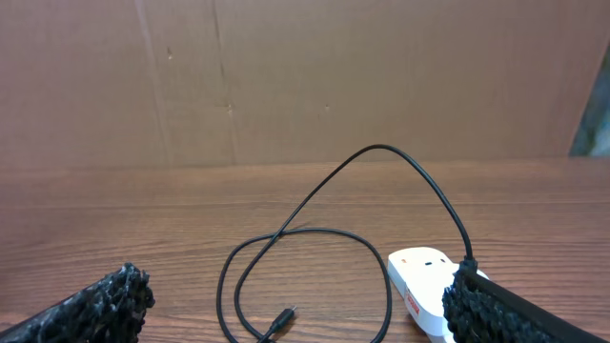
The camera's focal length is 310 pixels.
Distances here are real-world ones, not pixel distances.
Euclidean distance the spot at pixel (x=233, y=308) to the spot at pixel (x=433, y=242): 25.3 cm
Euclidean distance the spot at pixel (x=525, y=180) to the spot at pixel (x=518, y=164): 6.9 cm
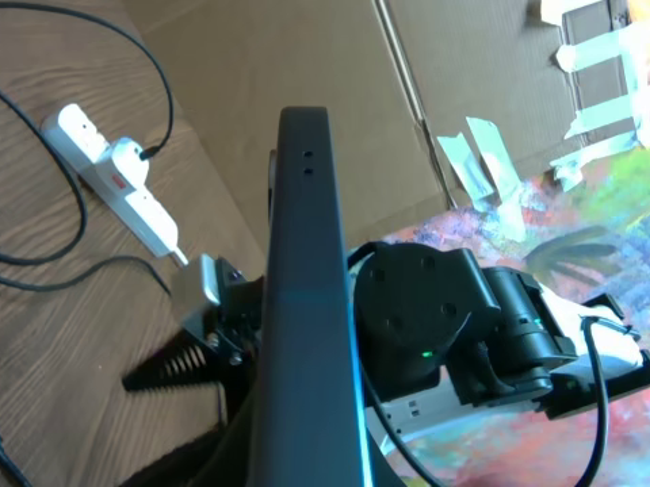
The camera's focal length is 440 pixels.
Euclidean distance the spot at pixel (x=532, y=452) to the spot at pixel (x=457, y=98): 109.0 cm
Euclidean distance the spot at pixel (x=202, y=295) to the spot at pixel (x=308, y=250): 14.6 cm
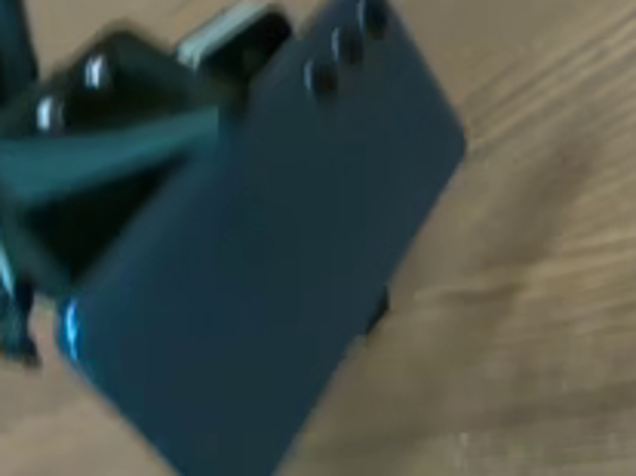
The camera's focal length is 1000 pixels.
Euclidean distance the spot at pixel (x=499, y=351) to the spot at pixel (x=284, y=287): 21.8 cm
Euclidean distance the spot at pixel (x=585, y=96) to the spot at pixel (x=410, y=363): 16.7 cm
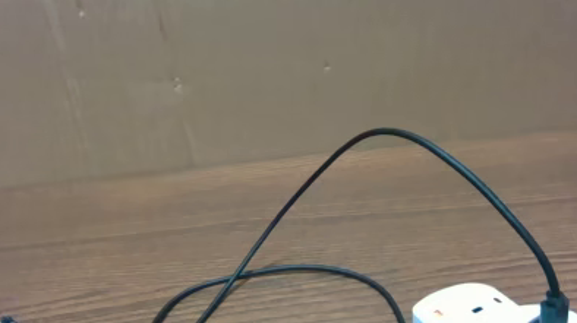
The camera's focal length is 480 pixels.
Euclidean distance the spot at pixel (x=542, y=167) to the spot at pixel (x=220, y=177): 37.1 cm
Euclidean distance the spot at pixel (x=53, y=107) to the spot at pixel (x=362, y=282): 47.8 cm
